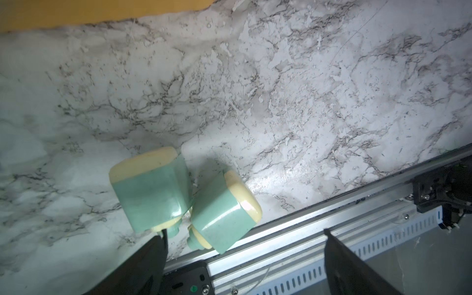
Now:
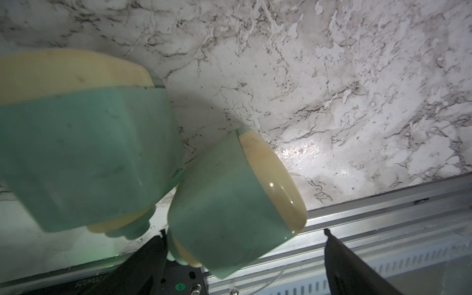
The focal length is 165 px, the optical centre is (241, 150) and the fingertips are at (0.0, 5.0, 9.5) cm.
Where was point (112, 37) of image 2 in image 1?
[151, 130]
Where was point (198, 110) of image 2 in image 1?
[199, 161]
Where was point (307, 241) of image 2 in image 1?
[283, 242]
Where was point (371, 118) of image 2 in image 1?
[306, 151]
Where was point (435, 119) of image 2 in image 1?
[348, 146]
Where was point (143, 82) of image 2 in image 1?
[175, 155]
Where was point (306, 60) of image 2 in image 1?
[259, 125]
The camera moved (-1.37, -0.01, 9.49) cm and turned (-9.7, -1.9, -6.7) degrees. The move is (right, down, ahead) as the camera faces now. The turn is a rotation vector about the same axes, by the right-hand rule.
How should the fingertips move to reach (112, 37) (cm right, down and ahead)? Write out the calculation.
Same point in image 1: (151, 130)
Lens distortion: small, but non-square pixels can throw off triangulation
Depth by eye ≈ 11.5 cm
Right of the camera ≈ -9.0 cm
Down from the camera ≈ -7.4 cm
Offset = (right, down, depth) - fingertips = (-9.0, -7.4, 11.5) - (0.0, 5.0, 9.5) = (-9.0, -12.4, 2.0) cm
If I closed now, would that point be between the fingertips? no
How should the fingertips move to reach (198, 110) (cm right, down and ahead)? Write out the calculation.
Same point in image 1: (199, 161)
Lens distortion: small, but non-square pixels can throw off triangulation
Depth by eye ≈ 13.7 cm
Right of the camera ≈ -3.5 cm
Down from the camera ≈ -3.1 cm
Offset = (right, down, depth) - fingertips = (-3.5, -3.1, 13.7) - (0.0, 5.0, 9.5) = (-3.5, -8.1, 4.2) cm
If I closed now, would that point be between the fingertips? no
